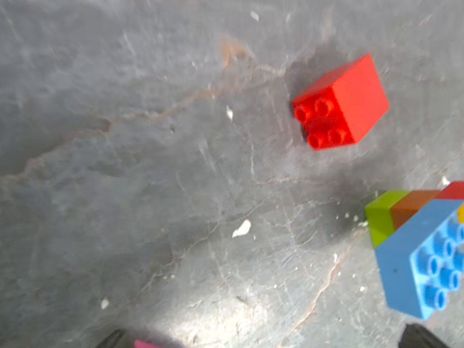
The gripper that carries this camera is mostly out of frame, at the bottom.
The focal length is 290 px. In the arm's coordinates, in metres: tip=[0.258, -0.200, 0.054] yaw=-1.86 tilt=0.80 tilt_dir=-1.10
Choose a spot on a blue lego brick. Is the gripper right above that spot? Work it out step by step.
Blue lego brick: at (424, 263)
Where the gripper would land: (201, 300)
Offset right in the picture ~ 0.077 m
Offset up in the picture ~ 0.017 m
Picture right, in the arm's axes = (cos(yaw), sin(yaw)) = (cos(-1.86), sin(-1.86)) = (-0.285, -0.958)
Picture up, in the arm's axes = (-sin(yaw), cos(yaw)) = (0.958, -0.285)
Move = offset right * picture right + offset up * picture up = 0.077 * (-0.285, -0.958) + 0.017 * (0.958, -0.285) = (-0.006, -0.079) m
Target = tip + move = (0.258, -0.200) + (-0.006, -0.079) = (0.252, -0.279) m
Length of the move = sqrt((-0.006)**2 + (-0.079)**2) = 0.079 m
Lined up (within 0.02 m)? 0.079 >= 0.02, so no
